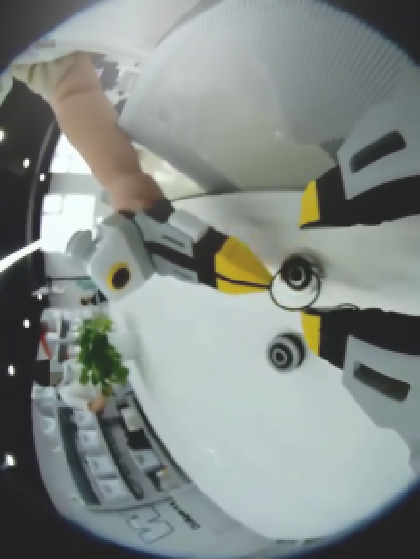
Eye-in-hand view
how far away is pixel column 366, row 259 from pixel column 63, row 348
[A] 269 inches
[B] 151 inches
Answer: [B] 151 inches
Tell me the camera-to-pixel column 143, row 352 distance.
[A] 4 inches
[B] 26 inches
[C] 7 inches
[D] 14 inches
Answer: [B] 26 inches
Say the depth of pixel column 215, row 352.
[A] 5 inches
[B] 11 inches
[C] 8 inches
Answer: [B] 11 inches
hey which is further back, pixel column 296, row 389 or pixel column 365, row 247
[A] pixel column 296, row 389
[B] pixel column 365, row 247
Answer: [A] pixel column 296, row 389
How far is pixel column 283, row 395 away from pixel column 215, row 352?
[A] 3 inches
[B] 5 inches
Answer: [B] 5 inches
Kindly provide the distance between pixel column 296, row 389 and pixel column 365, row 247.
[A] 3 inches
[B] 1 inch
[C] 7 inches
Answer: [C] 7 inches
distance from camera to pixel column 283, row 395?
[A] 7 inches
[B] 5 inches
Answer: [A] 7 inches
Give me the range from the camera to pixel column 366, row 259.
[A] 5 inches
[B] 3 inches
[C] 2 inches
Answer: [A] 5 inches
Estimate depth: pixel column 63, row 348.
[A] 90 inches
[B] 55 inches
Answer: [A] 90 inches
